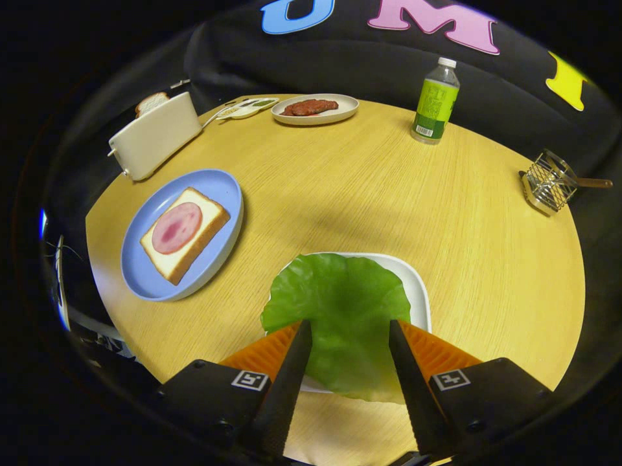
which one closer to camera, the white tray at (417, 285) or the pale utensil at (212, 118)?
The white tray.
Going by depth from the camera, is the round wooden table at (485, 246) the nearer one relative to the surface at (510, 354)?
No.
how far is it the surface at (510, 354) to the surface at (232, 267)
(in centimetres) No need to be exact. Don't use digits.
Thirty-two centimetres.
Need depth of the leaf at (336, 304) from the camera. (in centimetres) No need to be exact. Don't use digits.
Sixteen centimetres.
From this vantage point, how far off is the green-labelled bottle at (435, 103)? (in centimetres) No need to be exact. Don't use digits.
Twenty-six centimetres.
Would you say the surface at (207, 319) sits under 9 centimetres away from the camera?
No.
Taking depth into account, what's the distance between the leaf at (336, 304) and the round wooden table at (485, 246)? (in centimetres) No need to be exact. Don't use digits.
Twenty centimetres.
